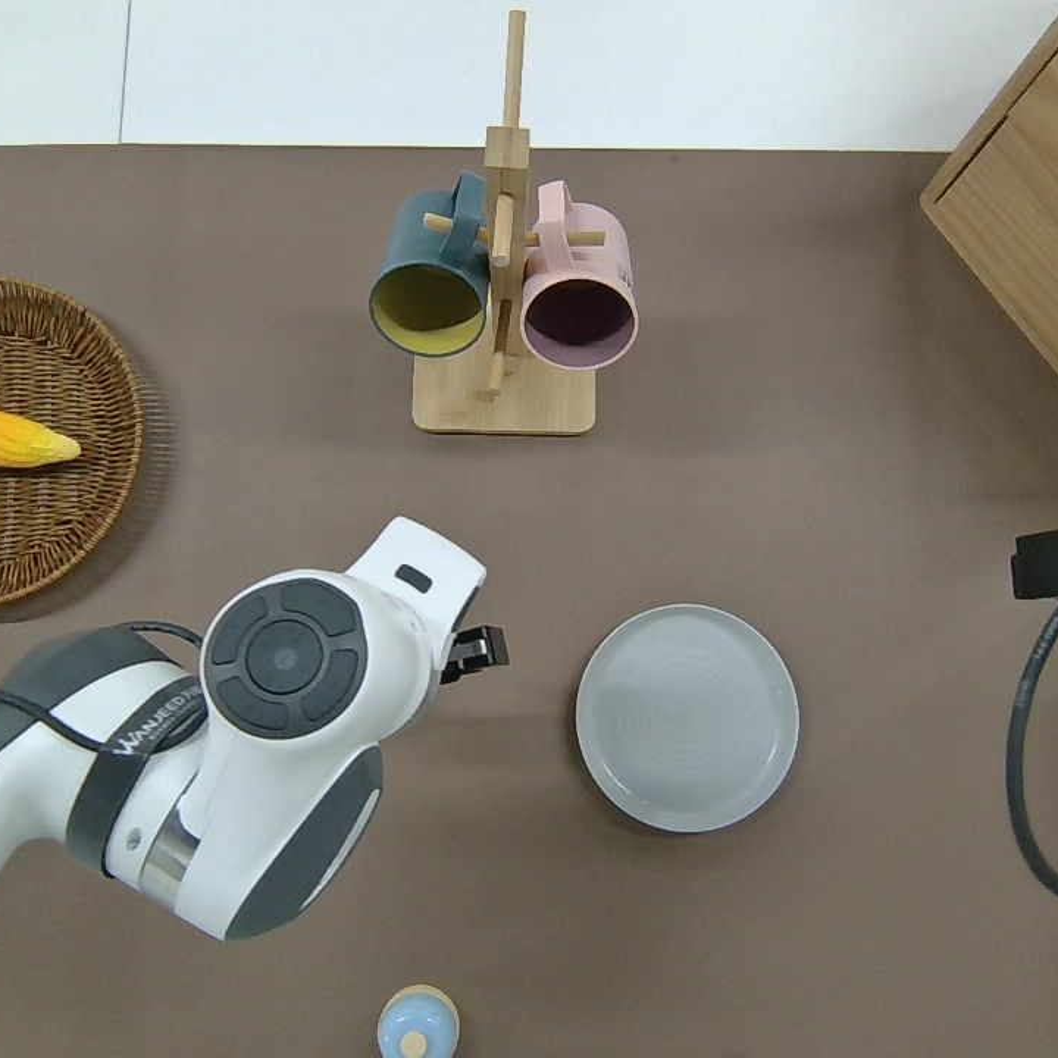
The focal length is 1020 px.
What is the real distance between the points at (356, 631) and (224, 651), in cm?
5.5
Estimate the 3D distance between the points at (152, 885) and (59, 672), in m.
0.105
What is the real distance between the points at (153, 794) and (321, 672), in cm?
10.1
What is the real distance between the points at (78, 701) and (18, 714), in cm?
2.5
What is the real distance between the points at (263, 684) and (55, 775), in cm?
11.4
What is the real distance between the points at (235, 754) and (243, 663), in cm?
3.9
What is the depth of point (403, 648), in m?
0.477
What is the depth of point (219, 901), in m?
0.445
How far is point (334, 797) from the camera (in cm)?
46.0
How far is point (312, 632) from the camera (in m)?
0.430
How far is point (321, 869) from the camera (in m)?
0.460
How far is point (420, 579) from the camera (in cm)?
57.6
